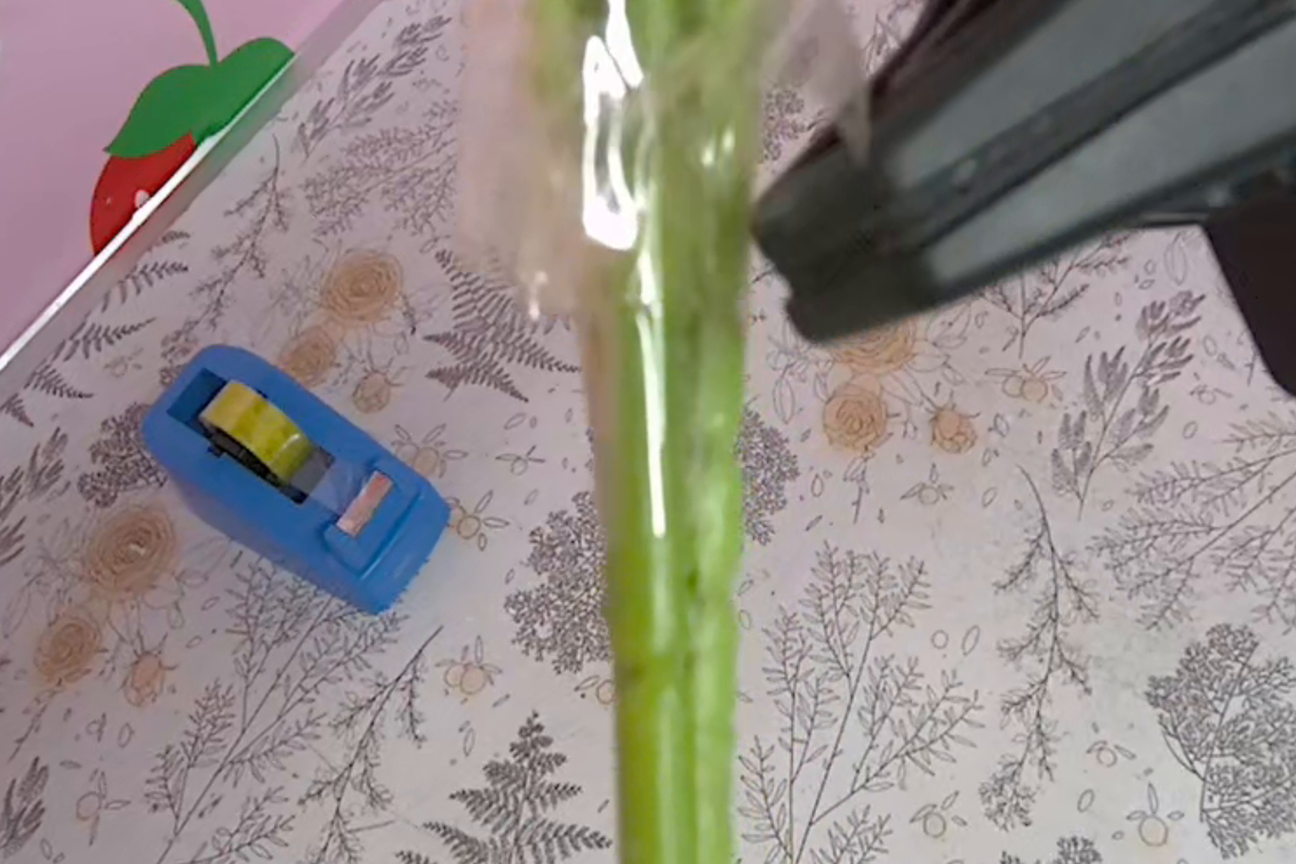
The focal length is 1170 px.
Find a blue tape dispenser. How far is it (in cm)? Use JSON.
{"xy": [273, 463], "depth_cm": 44.7}
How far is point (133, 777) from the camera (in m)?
0.443
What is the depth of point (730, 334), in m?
0.061
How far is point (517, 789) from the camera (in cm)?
42.1
